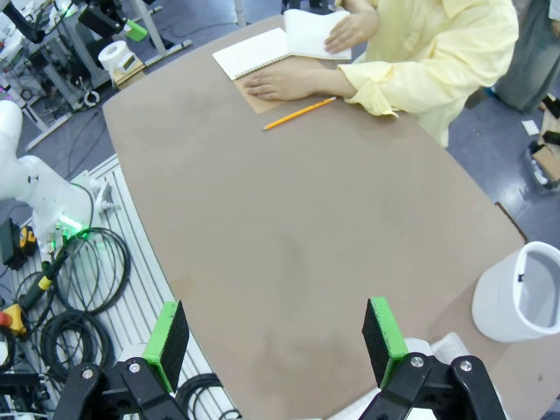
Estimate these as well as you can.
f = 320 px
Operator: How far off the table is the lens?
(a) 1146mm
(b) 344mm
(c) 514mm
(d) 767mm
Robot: (c)
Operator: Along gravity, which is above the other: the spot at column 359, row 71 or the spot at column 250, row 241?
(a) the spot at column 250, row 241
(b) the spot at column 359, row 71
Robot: (b)
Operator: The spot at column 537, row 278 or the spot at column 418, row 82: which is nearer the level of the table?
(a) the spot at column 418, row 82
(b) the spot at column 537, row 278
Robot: (b)
